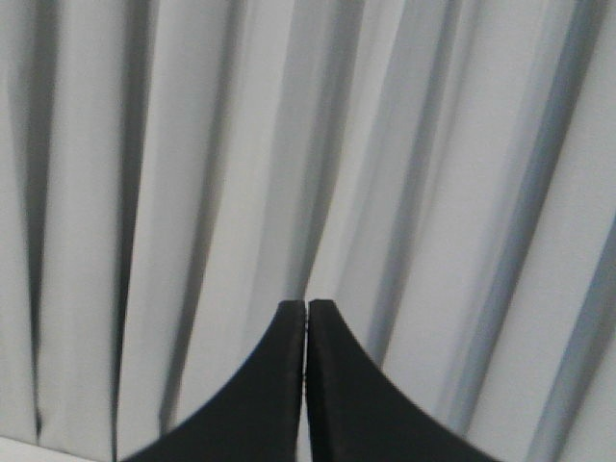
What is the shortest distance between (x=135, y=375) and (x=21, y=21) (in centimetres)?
43.3

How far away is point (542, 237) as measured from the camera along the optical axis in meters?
0.519

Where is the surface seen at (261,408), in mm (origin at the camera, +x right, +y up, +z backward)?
(-6, -27, -69)

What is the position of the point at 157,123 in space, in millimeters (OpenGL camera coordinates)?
(-158, 103, -510)

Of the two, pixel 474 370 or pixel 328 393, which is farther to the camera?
pixel 474 370

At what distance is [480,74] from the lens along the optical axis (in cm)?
48.2

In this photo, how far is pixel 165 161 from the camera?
0.524 metres

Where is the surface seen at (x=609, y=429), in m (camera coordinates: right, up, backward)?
(0.348, -0.240, -0.544)

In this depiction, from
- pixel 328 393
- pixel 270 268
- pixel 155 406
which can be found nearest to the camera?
pixel 328 393

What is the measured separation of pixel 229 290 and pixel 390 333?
0.212 meters

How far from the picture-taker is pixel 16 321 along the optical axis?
622 mm

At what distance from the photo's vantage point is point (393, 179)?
20.88 inches

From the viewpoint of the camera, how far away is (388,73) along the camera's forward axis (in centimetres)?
47.9

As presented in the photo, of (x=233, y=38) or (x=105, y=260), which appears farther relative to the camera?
(x=105, y=260)

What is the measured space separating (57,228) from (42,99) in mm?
154

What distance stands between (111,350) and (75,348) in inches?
1.72

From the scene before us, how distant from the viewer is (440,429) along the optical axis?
0.065 m

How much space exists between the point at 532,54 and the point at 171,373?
559mm

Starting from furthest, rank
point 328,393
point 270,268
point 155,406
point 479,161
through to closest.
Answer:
point 155,406 > point 270,268 > point 479,161 > point 328,393

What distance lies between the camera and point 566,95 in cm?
49.7

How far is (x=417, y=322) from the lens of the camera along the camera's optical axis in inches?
21.91

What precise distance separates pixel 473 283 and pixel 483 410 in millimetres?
170

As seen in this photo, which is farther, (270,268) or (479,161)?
(270,268)
